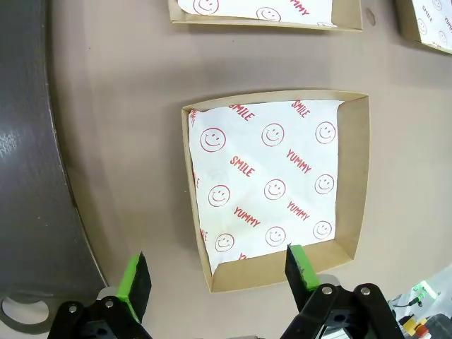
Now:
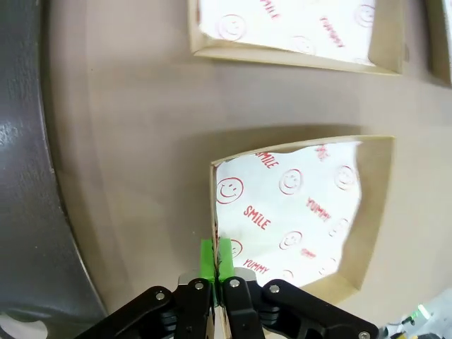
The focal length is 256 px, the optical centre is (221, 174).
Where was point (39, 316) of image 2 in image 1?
[41, 295]
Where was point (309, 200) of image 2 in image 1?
[290, 152]
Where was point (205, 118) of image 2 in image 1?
[187, 81]
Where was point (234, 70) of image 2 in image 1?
[211, 38]
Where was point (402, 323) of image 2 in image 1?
[410, 305]
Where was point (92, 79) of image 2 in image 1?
[89, 55]
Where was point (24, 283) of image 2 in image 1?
[25, 259]
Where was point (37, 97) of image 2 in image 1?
[41, 73]
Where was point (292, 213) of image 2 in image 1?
[274, 165]
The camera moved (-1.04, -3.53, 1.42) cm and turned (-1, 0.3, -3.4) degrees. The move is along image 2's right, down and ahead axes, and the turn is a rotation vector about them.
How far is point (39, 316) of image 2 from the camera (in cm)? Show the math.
In image 1: (41, 295)
Lens distortion: too large to triangulate
Depth by eye ≈ 19.1 cm
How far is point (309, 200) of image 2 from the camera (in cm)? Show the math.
In image 1: (290, 152)
Lens distortion: small
With the camera's turn undone = (290, 152) rotated by (1, -0.3, 3.4) degrees = (290, 152)
Shift in y = 152 − 200 = -48 px
Pixels from centre = 152 − 174 = -22 px
Depth = (focal length × move down − pixels from centre × move ahead) / shift = (256 × (-3.53) − (-22) × 1.42) / (-48) = (-903.68 − (-31.24)) / (-48) = -872.44 / (-48) = 18.2 cm
